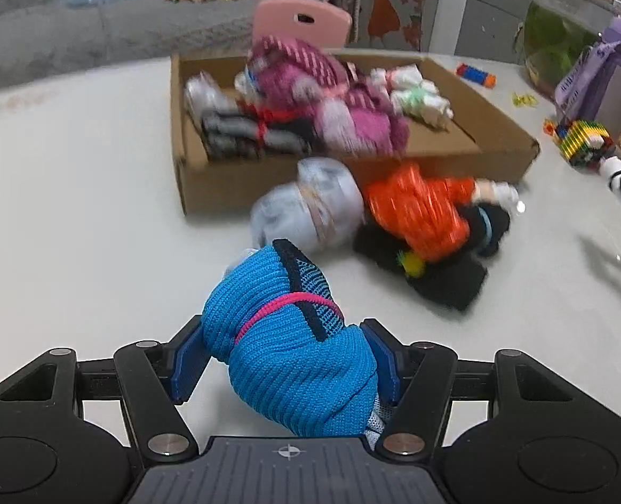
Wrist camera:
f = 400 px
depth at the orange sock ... 21.5 cm
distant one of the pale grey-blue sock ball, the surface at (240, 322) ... the pale grey-blue sock ball
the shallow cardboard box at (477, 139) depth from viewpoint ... 40.1 cm
